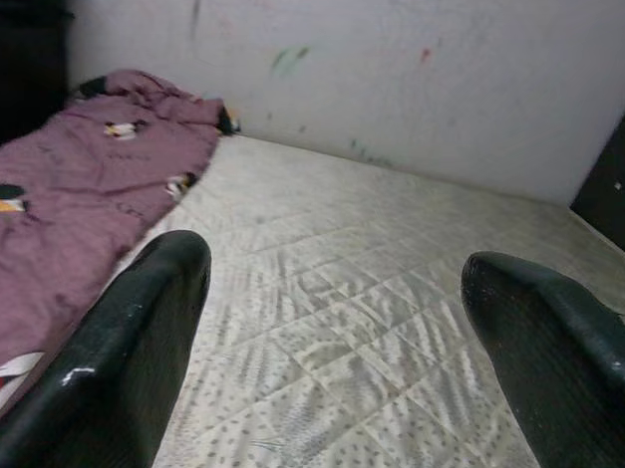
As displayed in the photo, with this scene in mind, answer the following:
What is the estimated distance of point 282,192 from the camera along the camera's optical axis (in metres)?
1.04

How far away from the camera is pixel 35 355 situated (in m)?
0.46

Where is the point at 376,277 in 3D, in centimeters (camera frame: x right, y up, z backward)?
(12.6, -8.6, -79.7)

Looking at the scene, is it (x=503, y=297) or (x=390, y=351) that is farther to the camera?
(x=390, y=351)

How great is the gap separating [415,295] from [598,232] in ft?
3.01

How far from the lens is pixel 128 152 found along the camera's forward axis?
962 mm

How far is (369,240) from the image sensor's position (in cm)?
92.4

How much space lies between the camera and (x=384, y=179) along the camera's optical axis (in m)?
1.29

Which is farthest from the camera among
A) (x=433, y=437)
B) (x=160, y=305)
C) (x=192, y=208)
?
(x=192, y=208)

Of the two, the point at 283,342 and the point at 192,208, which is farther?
the point at 192,208

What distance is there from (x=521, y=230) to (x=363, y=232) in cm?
55.3

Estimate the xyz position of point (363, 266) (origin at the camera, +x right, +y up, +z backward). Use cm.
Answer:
(10.3, -6.7, -82.3)

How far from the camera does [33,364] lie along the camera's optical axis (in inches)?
17.96

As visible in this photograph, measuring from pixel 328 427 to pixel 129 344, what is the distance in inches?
19.05

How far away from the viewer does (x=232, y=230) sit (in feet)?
2.72

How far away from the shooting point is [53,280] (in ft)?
1.85

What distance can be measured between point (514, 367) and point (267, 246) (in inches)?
29.05

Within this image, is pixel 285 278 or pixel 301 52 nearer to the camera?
pixel 285 278

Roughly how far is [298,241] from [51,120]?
0.74 metres

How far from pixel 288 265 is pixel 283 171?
456mm

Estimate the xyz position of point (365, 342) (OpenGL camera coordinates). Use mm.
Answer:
(83, -171, -634)

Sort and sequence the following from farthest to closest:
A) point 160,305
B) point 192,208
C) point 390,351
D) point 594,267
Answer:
point 594,267 → point 192,208 → point 390,351 → point 160,305

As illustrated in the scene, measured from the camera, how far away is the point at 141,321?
64mm
